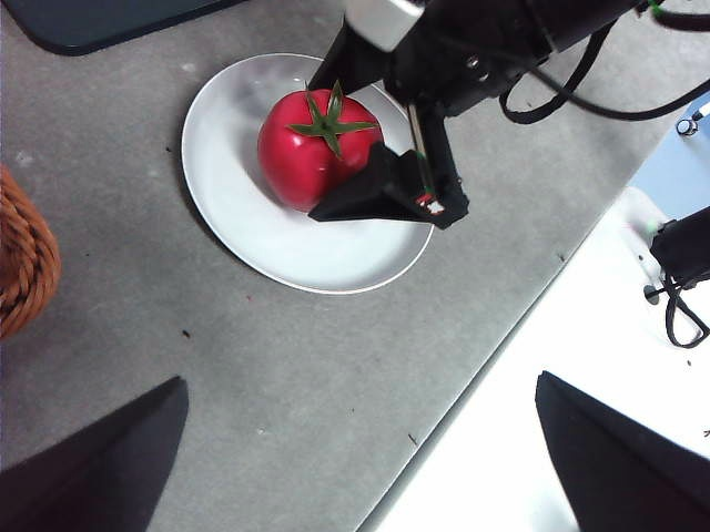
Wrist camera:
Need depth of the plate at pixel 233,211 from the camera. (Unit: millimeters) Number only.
327
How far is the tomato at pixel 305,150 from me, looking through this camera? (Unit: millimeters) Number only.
301
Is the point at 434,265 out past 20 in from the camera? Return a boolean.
false
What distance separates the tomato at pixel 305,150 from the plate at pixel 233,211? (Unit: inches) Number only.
2.6
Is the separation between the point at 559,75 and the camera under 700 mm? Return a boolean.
true
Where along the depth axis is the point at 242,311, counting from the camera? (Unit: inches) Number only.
12.3
